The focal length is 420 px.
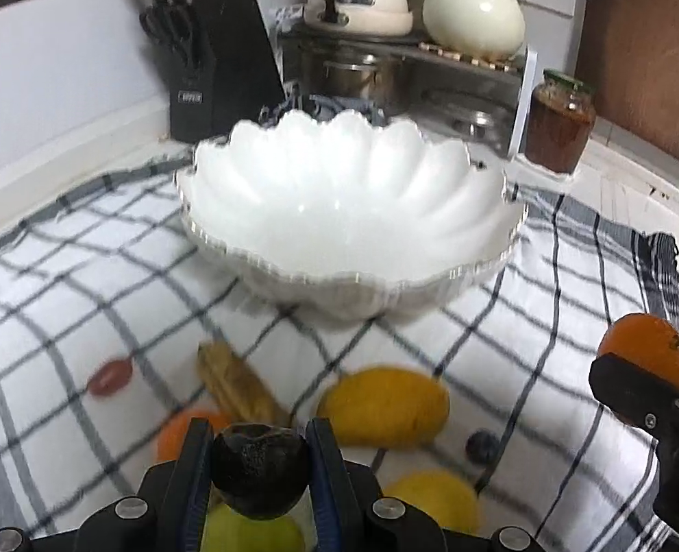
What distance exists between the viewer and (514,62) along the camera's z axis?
1.812 feet

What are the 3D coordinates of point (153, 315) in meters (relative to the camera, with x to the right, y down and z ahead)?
(-0.137, 0.028, 0.291)

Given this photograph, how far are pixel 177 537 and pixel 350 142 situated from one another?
0.430m

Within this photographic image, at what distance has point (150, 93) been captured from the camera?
1.694ft

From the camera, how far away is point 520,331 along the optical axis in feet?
1.030

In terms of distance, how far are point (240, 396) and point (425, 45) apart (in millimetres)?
574

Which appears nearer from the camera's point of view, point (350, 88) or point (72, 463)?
point (72, 463)

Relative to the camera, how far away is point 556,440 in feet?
0.790

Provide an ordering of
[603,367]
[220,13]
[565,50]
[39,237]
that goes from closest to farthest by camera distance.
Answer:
1. [603,367]
2. [39,237]
3. [220,13]
4. [565,50]

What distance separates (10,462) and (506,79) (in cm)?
66.3

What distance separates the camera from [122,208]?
39.7 cm

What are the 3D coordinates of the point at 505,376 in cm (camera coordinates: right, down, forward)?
(12.0, 6.7, 27.8)

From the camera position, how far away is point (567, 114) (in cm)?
50.4

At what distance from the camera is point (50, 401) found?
8.72 inches

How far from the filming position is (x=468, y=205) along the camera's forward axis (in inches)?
15.30

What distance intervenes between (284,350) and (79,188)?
316 millimetres

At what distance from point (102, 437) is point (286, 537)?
136 millimetres

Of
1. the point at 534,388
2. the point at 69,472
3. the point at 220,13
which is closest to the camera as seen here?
the point at 69,472

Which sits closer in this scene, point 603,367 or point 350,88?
point 603,367

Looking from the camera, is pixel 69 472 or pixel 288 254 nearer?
pixel 69 472

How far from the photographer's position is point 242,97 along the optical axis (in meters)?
0.516

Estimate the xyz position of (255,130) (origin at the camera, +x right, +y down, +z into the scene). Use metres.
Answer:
(-0.080, -0.150, 0.408)

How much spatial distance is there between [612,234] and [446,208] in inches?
9.74
